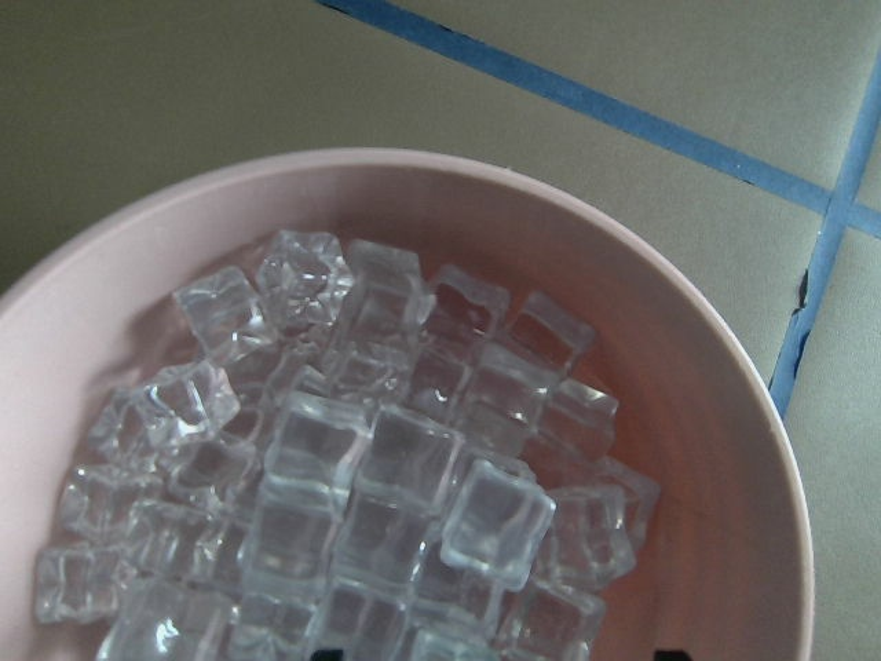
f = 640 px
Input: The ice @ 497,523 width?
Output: 0.026 m
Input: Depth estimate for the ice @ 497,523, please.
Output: 0.178 m
